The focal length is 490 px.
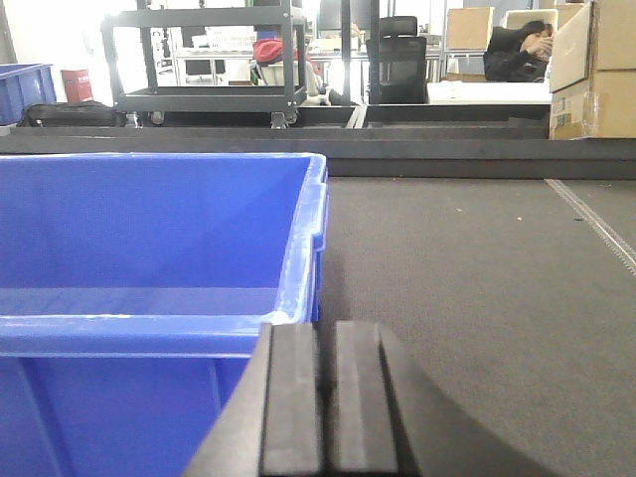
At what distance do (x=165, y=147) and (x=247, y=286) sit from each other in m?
0.625

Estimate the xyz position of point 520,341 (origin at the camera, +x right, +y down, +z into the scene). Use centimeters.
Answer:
(20.6, 12.0, 50.6)

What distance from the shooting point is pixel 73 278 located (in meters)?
0.614

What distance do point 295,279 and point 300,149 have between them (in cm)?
81.2

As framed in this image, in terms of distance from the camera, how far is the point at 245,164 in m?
0.541

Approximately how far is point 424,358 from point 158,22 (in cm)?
152.3

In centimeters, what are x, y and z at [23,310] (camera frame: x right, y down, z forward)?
(-34.0, 10.1, 57.6)

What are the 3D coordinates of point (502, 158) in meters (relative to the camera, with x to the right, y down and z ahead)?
(0.383, -0.135, 1.029)

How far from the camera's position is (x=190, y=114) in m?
1.780

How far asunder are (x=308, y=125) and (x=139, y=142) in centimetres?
83.5

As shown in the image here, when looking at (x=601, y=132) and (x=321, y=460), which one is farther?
(x=601, y=132)

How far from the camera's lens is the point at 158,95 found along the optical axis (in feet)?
5.652

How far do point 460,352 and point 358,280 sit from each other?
180mm

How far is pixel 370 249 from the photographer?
0.725 m

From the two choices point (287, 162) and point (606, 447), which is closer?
point (606, 447)

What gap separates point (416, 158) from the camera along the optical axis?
41.54 inches

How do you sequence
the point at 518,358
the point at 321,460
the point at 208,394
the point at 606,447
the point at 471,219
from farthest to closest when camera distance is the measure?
the point at 471,219 > the point at 518,358 > the point at 606,447 > the point at 208,394 > the point at 321,460

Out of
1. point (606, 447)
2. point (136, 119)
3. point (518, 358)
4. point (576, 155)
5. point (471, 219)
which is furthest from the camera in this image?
point (136, 119)

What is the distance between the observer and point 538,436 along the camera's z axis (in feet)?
1.278

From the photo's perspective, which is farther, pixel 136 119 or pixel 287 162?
pixel 136 119

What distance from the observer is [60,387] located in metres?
0.272

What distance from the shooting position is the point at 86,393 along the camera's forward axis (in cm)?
27.3

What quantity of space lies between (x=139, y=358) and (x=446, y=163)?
898mm
